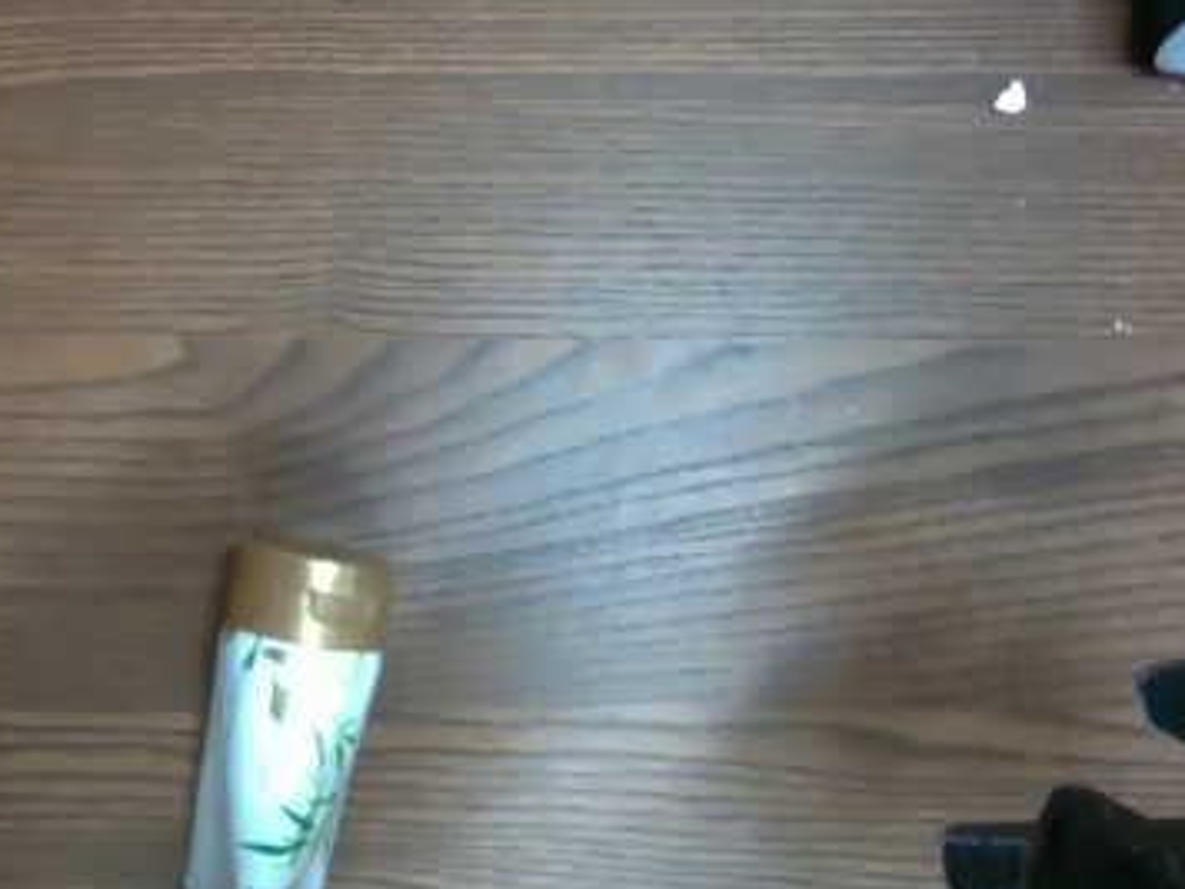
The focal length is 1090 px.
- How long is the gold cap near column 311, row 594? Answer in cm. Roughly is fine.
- Looks like 5 cm.
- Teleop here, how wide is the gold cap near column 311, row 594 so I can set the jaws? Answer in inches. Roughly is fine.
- My estimate is 1 in.
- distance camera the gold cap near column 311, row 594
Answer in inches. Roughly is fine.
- Looks like 12 in.
